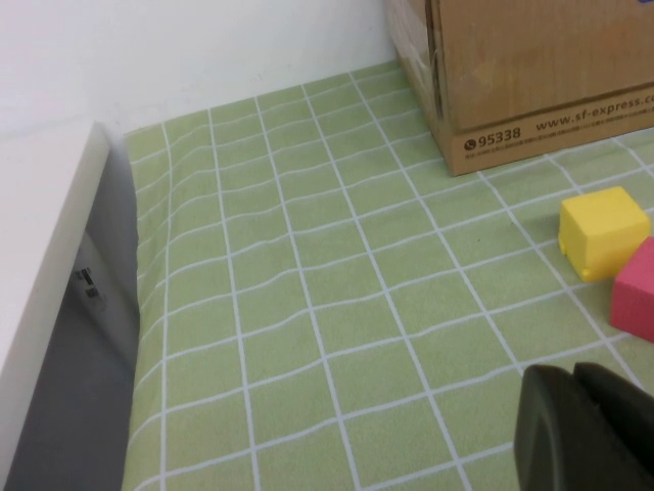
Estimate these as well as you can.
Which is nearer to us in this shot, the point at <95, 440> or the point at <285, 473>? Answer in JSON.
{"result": "point at <285, 473>"}
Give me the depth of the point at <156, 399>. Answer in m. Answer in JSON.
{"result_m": 0.364}
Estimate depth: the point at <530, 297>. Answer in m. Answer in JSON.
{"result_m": 0.361}
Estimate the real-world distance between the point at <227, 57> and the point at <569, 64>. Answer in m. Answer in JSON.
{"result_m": 0.325}
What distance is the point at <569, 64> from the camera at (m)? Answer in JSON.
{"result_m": 0.406}
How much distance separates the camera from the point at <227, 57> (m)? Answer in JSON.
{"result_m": 0.599}
